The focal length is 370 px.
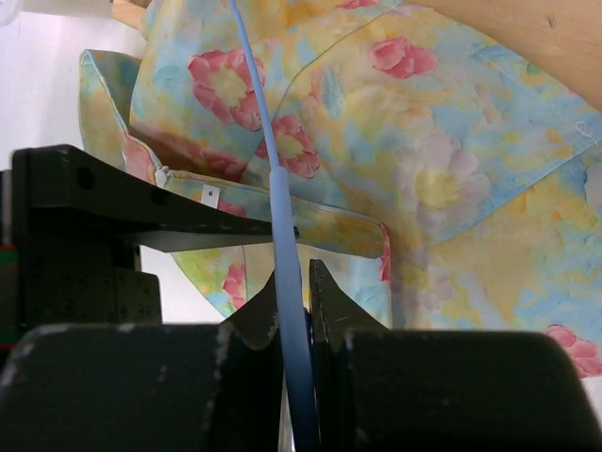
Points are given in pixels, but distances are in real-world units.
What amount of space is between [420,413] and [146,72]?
265 mm

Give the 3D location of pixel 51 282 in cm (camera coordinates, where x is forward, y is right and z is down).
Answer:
(12.4, -8.3, 1.6)

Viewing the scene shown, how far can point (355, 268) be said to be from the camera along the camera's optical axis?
0.708 ft

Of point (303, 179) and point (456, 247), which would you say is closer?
point (456, 247)

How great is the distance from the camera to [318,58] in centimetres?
19.6

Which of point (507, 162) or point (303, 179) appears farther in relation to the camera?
point (303, 179)

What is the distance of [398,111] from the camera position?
0.18 m

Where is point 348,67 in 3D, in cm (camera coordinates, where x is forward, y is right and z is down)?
(19.4, 2.5, -8.7)

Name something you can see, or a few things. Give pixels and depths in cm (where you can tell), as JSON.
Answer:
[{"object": "small white tag", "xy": [209, 194], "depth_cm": 24.2}, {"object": "skirt", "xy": [451, 169], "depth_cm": 18.2}, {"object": "hanger", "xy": [273, 160]}]

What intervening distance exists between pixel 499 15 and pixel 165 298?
1.150 feet

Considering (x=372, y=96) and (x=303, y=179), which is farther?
(x=303, y=179)

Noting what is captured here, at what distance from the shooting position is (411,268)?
0.706 feet

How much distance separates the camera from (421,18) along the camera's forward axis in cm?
21.1

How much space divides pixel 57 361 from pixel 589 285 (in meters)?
0.20

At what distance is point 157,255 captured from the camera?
36.6 cm

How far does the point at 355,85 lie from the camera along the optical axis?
7.50 inches

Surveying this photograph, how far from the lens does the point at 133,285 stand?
176 millimetres

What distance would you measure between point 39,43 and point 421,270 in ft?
1.65
